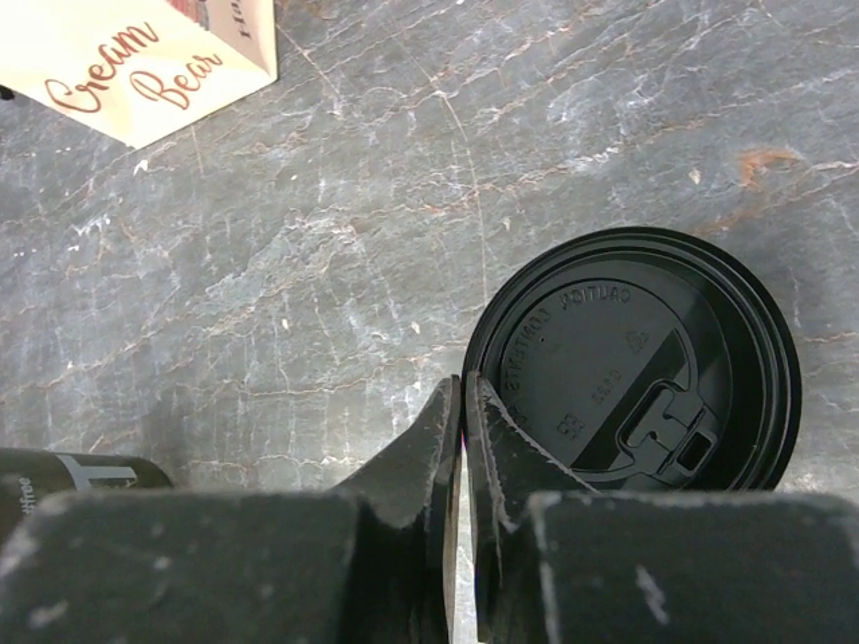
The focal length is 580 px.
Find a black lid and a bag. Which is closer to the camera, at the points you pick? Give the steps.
Black lid: at (632, 352), depth ~ 15.1 cm
Bag: at (134, 63), depth ~ 28.7 cm
Compare the depths: 15.1 < 28.7
Closer: black lid
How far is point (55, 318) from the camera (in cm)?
36.1
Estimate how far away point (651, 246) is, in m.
0.150
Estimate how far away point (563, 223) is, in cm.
22.6
